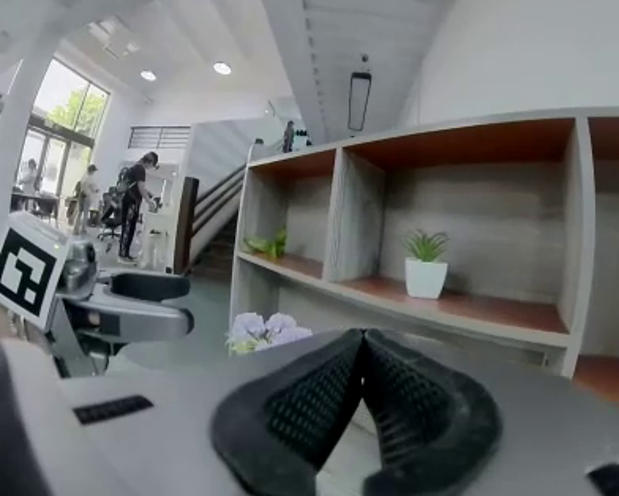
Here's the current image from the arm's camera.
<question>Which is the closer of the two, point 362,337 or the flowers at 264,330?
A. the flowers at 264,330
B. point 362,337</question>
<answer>B</answer>
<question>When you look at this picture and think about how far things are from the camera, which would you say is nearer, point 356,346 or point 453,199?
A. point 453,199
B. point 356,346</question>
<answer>B</answer>
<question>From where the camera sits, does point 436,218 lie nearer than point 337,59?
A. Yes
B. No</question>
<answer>A</answer>
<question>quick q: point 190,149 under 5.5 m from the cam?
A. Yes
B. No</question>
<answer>A</answer>
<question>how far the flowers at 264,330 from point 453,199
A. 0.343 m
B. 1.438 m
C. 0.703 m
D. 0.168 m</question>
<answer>A</answer>
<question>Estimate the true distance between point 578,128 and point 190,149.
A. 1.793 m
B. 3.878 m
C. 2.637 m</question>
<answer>B</answer>
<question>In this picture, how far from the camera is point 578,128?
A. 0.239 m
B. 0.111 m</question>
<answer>B</answer>
